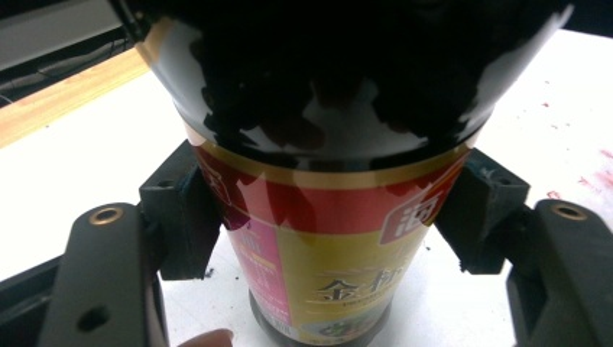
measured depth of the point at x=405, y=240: 7.3 centimeters.
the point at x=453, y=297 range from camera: 15.8 centimeters.
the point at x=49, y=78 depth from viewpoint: 160.2 centimeters.
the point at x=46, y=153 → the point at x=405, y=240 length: 27.3 centimeters.
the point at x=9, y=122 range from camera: 28.5 centimeters.
